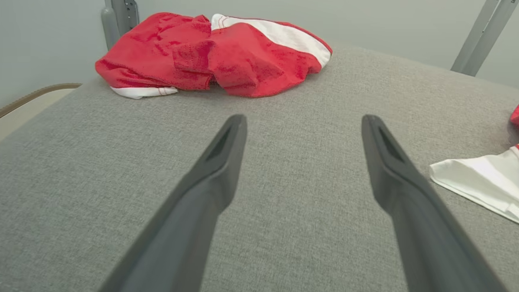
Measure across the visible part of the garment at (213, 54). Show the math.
Real size ≈ 27.5 cm
Edge pixels: (103, 56), (331, 53)
Size in the image = √((331 − 103)² + (56 − 53)²) = 228 px
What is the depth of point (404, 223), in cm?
7.0
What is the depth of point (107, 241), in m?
0.186
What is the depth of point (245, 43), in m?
0.308
